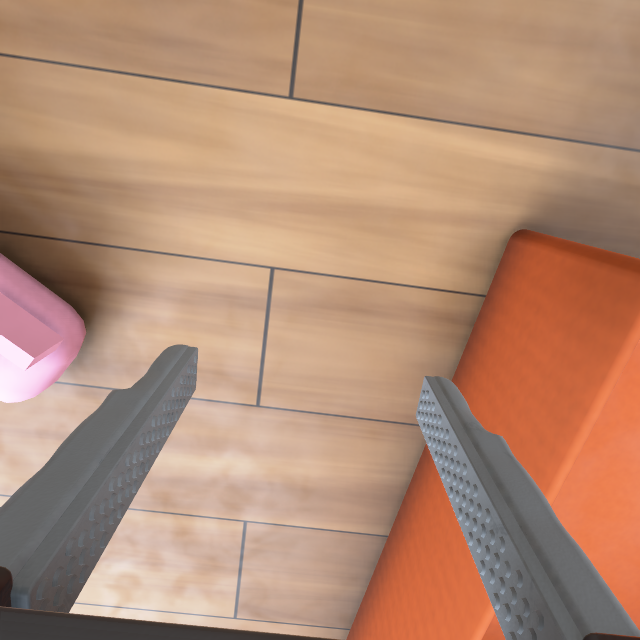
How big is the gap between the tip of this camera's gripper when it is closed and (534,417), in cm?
9.7

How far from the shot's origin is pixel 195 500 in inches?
12.33

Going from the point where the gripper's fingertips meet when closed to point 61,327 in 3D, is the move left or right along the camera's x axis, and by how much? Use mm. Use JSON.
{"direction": "left", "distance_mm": 132}

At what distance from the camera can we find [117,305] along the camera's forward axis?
271 mm

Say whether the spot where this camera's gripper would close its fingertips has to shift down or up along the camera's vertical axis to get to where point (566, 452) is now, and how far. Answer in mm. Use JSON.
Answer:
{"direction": "down", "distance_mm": 25}

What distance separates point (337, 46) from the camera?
0.23 m

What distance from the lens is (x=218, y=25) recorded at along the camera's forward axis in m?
0.23

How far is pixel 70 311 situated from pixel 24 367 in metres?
0.06

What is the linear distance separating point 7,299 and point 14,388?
0.05 meters

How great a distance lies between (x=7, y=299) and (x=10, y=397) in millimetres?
57

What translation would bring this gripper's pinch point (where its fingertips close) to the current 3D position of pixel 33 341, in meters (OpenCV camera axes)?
(-0.126, -0.013, 0.041)

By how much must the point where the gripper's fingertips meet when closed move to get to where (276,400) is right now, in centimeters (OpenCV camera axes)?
(-2.4, 2.8, 12.4)

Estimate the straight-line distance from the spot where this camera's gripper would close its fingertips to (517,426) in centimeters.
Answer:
9.9

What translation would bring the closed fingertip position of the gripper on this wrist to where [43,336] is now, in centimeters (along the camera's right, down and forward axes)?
(-12.6, -1.5, 4.8)

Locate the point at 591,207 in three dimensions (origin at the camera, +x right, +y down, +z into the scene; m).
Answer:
(0.152, -0.063, 0.256)

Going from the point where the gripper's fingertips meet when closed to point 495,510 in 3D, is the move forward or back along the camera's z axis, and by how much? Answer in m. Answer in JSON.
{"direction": "back", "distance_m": 0.067}

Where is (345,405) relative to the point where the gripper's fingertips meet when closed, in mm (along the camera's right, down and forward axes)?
(20, 32, 125)

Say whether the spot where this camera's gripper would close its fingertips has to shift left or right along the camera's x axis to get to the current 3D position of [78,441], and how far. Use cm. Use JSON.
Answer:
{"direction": "left", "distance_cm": 4.9}

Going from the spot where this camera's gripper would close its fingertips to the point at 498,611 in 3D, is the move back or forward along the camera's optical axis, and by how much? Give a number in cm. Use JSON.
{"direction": "back", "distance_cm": 7.4}

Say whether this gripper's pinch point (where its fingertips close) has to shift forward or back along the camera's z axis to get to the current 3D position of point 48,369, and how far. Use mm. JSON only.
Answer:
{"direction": "forward", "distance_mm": 72}
